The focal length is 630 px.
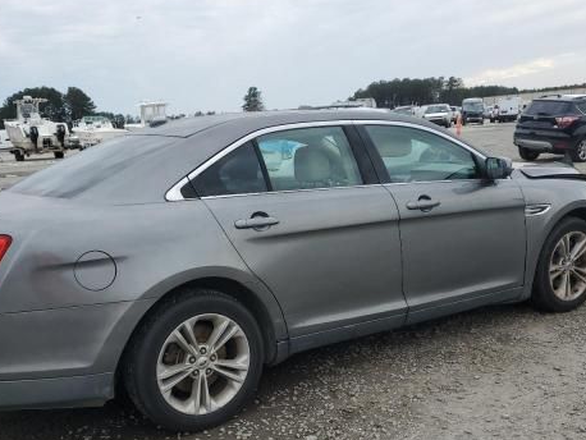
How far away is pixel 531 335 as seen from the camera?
431 centimetres

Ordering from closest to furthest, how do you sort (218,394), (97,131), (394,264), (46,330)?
(46,330) → (218,394) → (394,264) → (97,131)

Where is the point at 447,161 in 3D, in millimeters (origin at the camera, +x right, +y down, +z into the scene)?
(1024, -385, 4288)

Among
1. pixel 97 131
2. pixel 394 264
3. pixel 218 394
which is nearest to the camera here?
pixel 218 394

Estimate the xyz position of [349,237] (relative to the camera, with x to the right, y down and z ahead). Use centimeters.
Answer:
(32, 10, 361)

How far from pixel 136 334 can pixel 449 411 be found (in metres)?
1.67

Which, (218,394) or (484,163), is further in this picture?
(484,163)

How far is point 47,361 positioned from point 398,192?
2207 mm

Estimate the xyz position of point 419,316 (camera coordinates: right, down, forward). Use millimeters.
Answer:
(780, 600, 3936)

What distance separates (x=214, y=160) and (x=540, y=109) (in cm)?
1459

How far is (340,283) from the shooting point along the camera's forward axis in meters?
3.58

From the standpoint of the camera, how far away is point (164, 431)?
3158 mm

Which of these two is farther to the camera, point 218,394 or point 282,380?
point 282,380

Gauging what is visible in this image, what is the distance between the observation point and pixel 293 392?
3.62 metres

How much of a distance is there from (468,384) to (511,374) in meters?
0.30

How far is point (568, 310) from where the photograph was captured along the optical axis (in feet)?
15.5

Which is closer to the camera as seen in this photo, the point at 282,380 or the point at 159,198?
the point at 159,198

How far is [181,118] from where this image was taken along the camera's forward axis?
415 centimetres

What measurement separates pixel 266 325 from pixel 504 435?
4.23 ft

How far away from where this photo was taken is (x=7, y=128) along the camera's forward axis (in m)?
34.3

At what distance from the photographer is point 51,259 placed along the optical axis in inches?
108

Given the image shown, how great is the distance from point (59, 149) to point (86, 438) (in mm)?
34035

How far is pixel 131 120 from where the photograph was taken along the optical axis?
189 ft
